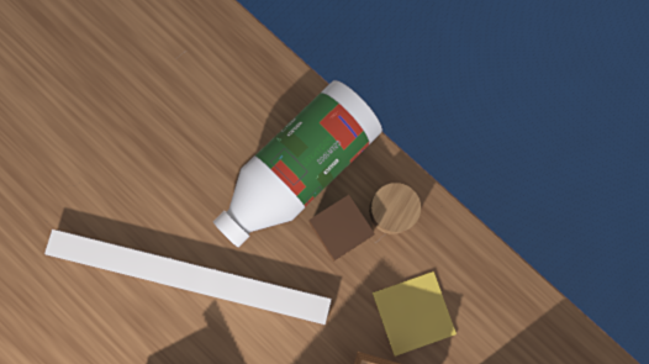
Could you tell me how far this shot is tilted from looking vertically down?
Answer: About 10°.
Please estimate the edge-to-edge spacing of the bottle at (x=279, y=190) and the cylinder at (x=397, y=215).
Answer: About 3.3 cm.
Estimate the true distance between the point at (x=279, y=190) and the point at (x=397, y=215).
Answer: About 10.5 cm.
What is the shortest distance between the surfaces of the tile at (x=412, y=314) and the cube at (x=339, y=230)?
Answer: About 4.1 cm.
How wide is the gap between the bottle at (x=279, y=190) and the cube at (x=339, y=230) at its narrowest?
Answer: About 1.1 cm.
